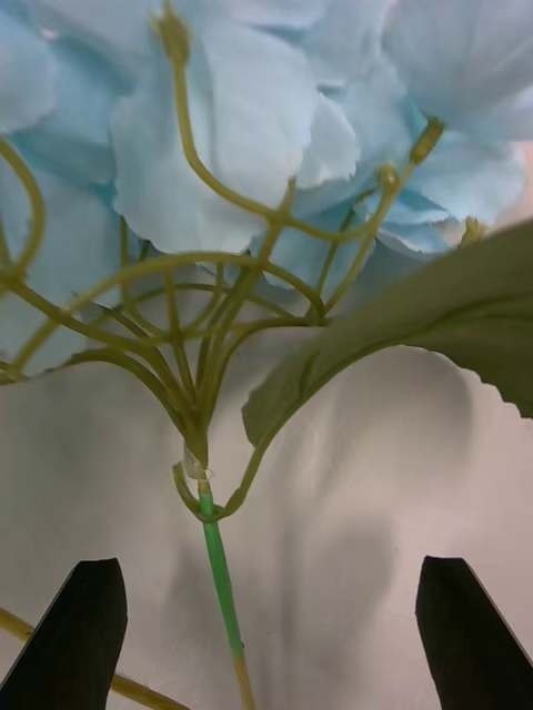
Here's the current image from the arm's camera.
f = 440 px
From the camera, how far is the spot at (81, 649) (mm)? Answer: 81 mm
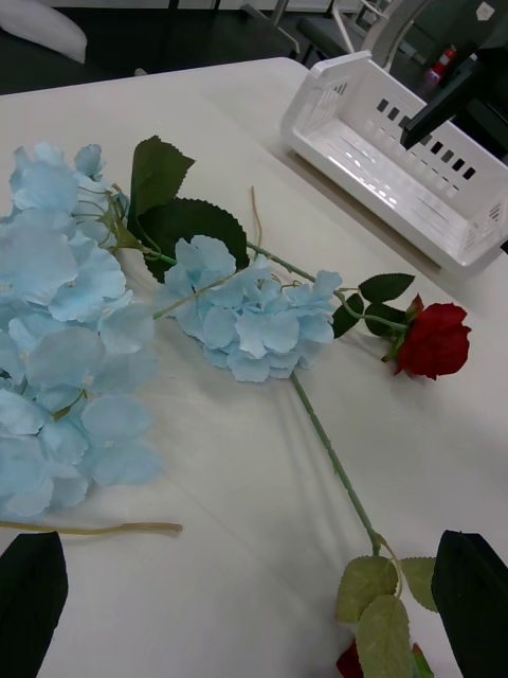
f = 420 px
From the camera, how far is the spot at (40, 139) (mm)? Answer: 425 mm
